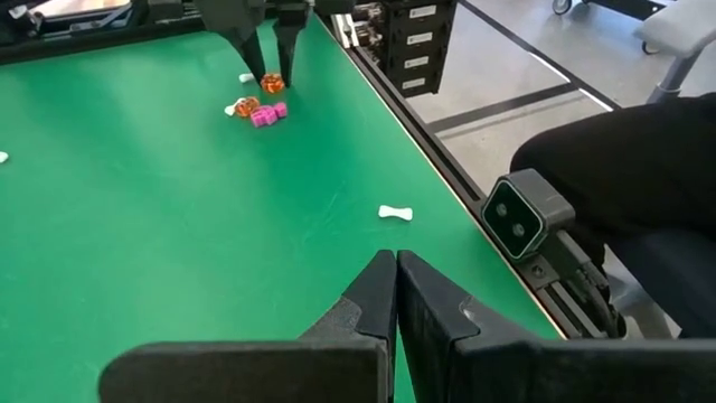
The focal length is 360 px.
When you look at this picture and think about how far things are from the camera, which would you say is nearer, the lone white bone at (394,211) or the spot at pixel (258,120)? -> the lone white bone at (394,211)
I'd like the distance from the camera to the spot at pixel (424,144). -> 33.3 centimeters
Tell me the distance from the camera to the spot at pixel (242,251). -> 25.7 centimeters
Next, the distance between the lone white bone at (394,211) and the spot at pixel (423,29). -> 42.3 centimeters
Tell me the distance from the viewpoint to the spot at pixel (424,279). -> 8.4 centimeters
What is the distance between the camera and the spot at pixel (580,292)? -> 22.8 centimeters
